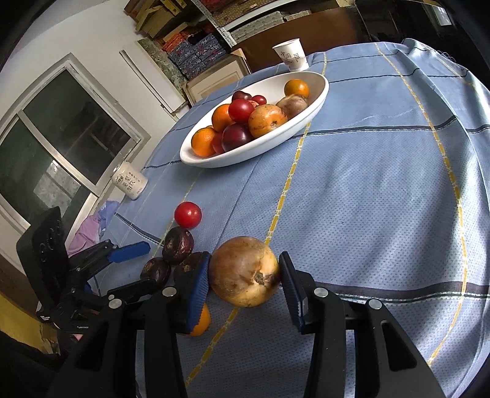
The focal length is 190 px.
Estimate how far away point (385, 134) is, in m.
0.142
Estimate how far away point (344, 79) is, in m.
0.242
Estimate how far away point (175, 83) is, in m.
1.349
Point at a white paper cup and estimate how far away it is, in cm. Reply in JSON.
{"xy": [291, 53], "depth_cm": 32.3}
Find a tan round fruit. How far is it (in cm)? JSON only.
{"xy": [244, 275], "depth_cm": 9.8}
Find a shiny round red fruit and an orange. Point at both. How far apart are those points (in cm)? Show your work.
Shiny round red fruit: pixel (187, 214), depth ≈ 20.0 cm
Orange: pixel (295, 86), depth ≈ 21.5 cm
Offset in the image plane ≈ 22.0 cm
Depth offset = 21.5 − 20.0 = 1.5 cm
Straight-line distance = √(offset in the image plane² + depth offset²) = √(22.0² + 1.5²) = 22.1 cm
